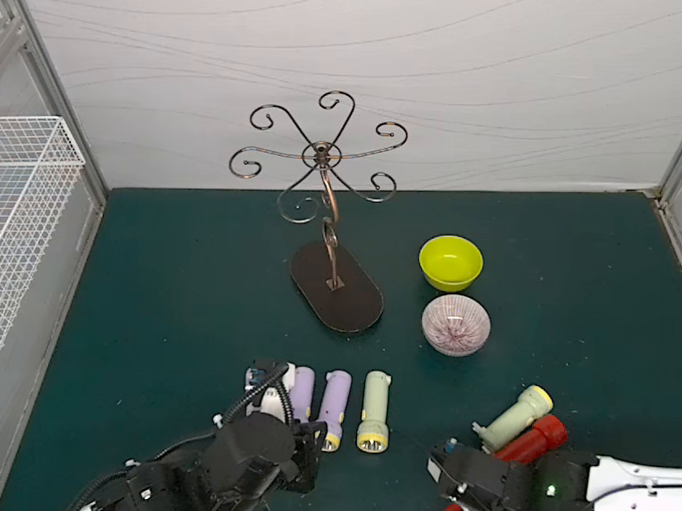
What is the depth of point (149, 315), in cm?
103.8
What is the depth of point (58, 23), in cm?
97.2
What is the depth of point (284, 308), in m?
1.071
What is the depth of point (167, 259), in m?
1.131
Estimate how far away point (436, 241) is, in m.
1.096
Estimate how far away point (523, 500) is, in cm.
61.5
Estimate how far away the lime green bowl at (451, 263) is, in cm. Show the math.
Physical size ≈ 11.5 cm
Opposite edges: (420, 263), (482, 263)
Apparent size = 482 - 420 = 62 px
Focal length ≈ 590 px
Depth = focal length · physical size / apparent size = 590 · 11.5 / 62 = 109.4 cm
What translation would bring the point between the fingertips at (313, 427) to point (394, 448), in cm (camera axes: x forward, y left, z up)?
12.4, -11.0, -6.7
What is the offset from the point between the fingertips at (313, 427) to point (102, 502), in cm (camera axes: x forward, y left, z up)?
-23.8, 16.4, 0.7
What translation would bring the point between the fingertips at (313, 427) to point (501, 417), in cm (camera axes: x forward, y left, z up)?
14.4, -27.3, -2.9
